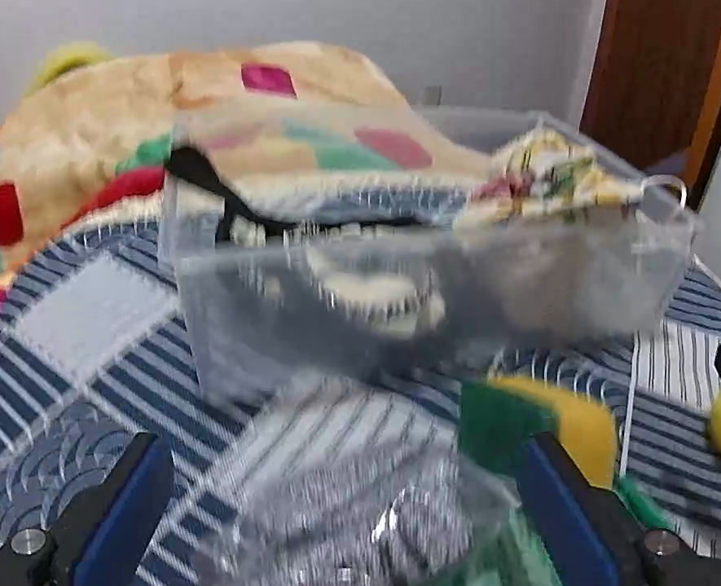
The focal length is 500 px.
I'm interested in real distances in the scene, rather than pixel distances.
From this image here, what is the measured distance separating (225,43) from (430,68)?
0.79 meters

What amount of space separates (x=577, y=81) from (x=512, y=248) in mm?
2404

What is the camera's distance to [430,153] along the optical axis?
1.186 feet

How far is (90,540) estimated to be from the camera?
0.07 metres

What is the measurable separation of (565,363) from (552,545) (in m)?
0.16

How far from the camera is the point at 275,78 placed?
2.431 feet

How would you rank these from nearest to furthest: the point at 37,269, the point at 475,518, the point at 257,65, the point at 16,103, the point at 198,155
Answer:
the point at 475,518 < the point at 198,155 < the point at 37,269 < the point at 257,65 < the point at 16,103

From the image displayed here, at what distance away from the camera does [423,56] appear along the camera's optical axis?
1721 millimetres

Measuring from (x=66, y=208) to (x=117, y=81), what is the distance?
0.26 meters

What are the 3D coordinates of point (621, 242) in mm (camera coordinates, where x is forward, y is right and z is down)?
(205, 118, -23)

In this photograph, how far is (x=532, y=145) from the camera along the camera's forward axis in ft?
0.77

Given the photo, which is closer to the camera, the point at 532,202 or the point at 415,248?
the point at 415,248

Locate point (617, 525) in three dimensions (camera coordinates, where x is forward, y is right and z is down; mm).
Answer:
(74, 46, 41)

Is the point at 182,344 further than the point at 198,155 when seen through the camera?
Yes

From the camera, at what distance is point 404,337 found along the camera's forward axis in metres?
0.20

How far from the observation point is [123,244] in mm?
281

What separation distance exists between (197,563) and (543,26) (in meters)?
2.29

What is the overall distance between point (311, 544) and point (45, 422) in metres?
0.13

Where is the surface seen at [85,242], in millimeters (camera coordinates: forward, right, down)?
(283, -174, -33)

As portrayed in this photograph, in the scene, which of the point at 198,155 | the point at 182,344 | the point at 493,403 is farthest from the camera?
the point at 182,344

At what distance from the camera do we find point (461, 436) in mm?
188

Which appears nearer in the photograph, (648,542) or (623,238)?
(648,542)

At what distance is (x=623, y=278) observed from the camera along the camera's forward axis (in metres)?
0.22
